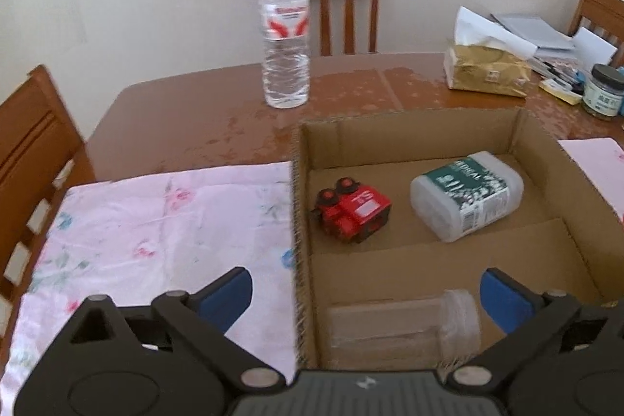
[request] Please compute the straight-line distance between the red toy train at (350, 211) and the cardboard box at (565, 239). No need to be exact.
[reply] Around 20 centimeters.
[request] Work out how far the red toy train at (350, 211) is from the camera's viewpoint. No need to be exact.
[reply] Around 29 centimeters.
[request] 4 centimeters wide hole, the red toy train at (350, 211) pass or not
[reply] No.
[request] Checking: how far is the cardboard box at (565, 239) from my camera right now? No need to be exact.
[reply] Around 30 centimeters.
